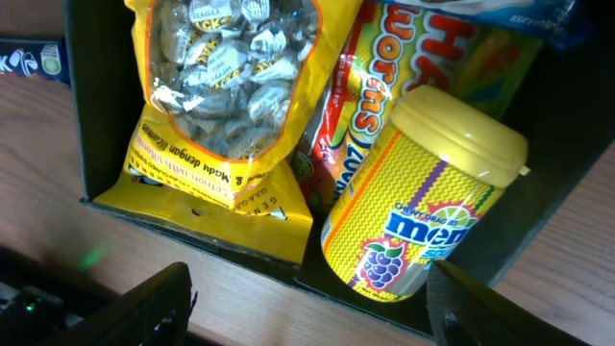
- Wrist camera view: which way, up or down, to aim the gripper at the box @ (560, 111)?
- Up.
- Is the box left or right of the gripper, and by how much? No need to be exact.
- Right: 97 mm.
